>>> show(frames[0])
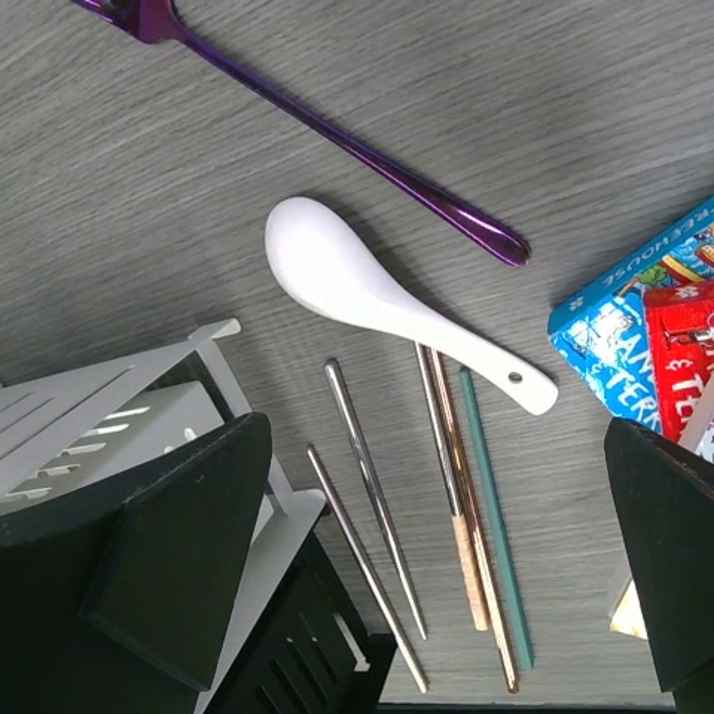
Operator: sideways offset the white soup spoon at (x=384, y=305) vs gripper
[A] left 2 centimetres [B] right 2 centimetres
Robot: [A] left 2 centimetres
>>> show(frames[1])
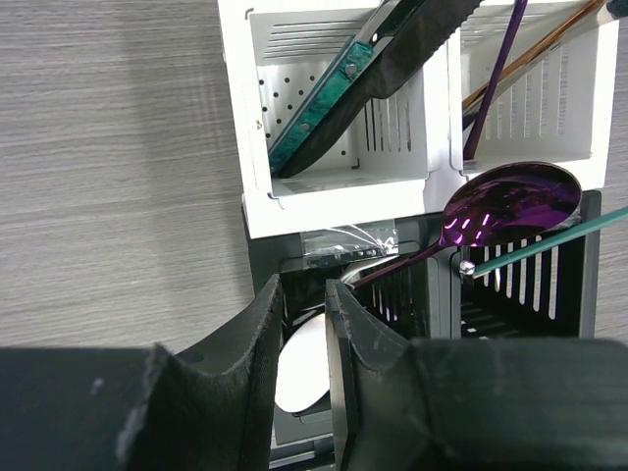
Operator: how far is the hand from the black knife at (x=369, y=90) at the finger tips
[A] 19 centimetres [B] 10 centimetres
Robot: [B] 10 centimetres
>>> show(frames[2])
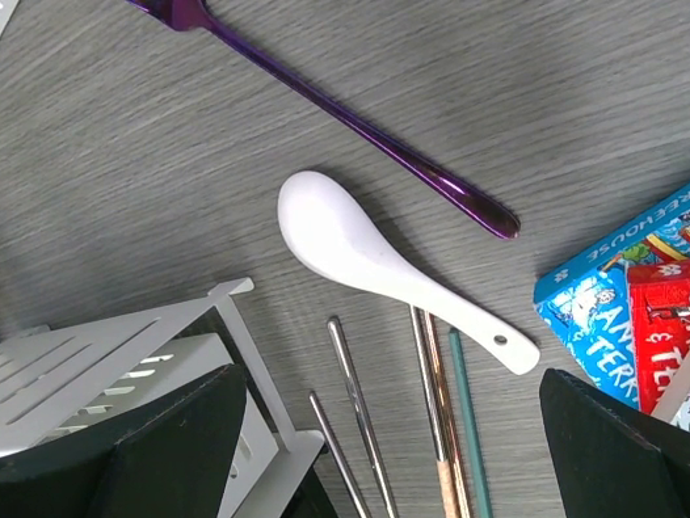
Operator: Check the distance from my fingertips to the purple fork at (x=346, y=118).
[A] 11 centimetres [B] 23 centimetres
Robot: [A] 11 centimetres
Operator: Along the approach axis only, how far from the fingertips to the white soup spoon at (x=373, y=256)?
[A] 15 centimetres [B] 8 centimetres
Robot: [B] 8 centimetres
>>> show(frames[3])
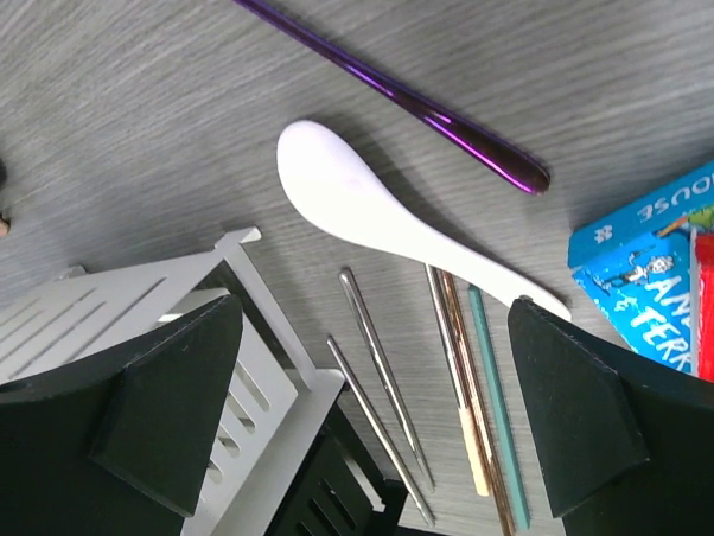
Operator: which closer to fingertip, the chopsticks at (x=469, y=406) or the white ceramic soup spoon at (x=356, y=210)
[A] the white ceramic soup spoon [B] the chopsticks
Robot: [A] the white ceramic soup spoon
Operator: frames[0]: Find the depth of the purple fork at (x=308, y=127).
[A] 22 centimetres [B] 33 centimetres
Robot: [A] 22 centimetres
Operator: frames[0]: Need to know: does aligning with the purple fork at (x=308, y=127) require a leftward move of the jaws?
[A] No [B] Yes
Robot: [B] Yes
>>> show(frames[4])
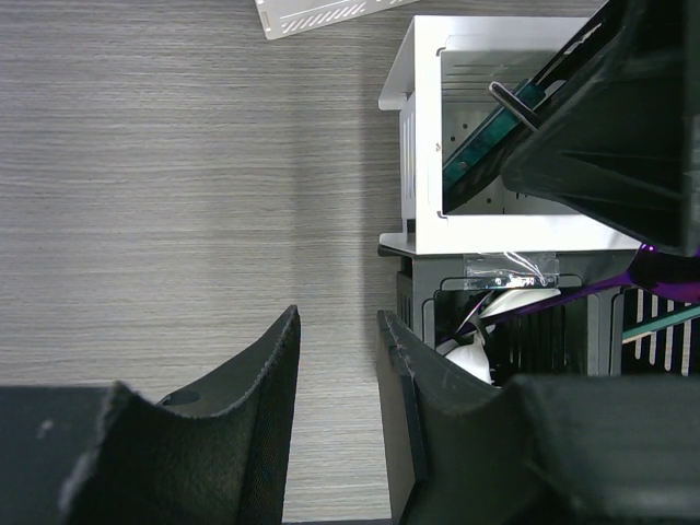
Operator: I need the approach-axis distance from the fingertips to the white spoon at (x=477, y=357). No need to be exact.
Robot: 2 centimetres
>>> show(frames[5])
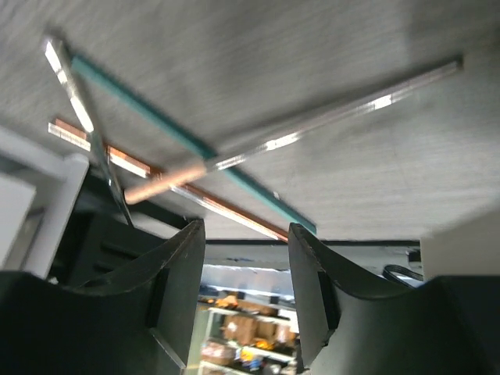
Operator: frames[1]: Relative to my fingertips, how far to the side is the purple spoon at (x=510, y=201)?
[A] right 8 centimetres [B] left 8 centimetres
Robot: [A] right 8 centimetres
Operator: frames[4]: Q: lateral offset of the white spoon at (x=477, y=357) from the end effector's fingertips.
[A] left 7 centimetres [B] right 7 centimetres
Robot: [B] right 7 centimetres
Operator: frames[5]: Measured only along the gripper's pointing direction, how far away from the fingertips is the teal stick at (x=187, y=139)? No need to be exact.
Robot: 3 centimetres
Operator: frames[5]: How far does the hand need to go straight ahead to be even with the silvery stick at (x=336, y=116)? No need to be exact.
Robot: 1 centimetre
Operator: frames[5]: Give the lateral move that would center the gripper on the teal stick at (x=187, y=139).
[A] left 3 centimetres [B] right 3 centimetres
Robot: [A] left 3 centimetres
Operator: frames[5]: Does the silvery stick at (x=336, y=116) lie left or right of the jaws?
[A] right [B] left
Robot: [A] right
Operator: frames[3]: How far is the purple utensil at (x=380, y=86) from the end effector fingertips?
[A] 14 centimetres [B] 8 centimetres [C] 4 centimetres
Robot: [B] 8 centimetres
